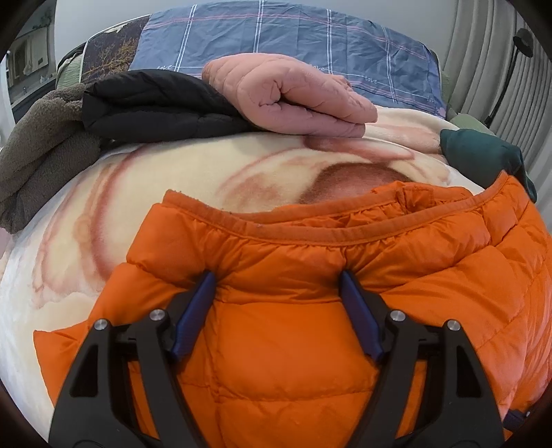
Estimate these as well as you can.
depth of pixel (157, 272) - 10 cm.
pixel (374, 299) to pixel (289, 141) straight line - 20 cm.
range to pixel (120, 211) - 15 cm.
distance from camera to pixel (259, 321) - 9 cm.
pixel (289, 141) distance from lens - 24 cm.
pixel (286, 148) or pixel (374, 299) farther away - Pixel (286, 148).
